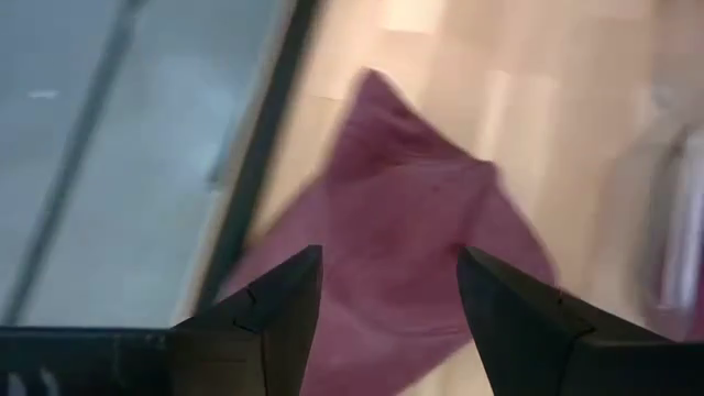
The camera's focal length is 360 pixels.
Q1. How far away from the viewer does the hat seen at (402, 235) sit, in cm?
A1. 24.6

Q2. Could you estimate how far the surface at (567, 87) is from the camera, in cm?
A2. 25.4

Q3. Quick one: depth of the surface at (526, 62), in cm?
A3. 26.4

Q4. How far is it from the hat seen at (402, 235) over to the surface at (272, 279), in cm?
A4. 17.5

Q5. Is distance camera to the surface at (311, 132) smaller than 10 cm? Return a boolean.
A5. False

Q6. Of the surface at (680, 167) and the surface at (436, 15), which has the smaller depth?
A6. surface at (680, 167)

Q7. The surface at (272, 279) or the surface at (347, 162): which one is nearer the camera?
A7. surface at (272, 279)

